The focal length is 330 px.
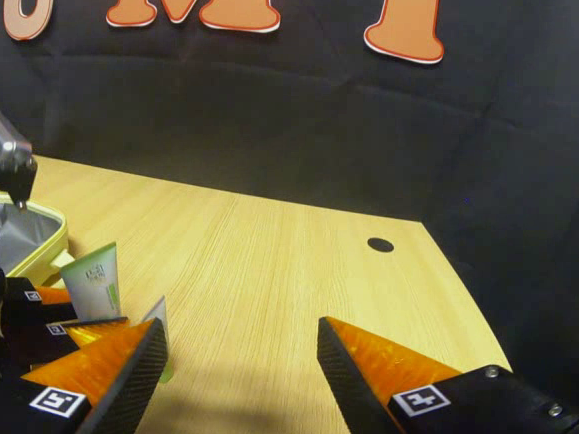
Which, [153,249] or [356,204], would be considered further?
[356,204]

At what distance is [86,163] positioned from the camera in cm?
66.5

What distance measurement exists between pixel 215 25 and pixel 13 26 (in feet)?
1.871

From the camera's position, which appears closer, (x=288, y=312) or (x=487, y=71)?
(x=288, y=312)

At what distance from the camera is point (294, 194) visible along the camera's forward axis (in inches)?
26.72

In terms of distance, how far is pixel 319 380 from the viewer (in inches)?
12.02

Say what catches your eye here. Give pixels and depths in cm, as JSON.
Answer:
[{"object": "suitcase", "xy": [30, 226], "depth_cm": 38.0}]

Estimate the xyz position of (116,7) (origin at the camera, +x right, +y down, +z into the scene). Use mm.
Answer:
(-326, -464, 432)

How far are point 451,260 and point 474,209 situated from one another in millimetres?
163

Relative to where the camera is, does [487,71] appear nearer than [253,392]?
No

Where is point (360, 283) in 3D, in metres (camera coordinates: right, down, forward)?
(0.112, 0.118, 0.483)

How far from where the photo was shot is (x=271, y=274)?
0.467 m

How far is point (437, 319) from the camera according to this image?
16.58 inches

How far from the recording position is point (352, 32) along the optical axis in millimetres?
464

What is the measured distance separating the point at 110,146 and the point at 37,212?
316mm

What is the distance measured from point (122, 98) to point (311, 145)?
409 millimetres

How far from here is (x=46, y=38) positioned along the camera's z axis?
0.462 metres

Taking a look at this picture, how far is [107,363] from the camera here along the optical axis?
0.322ft
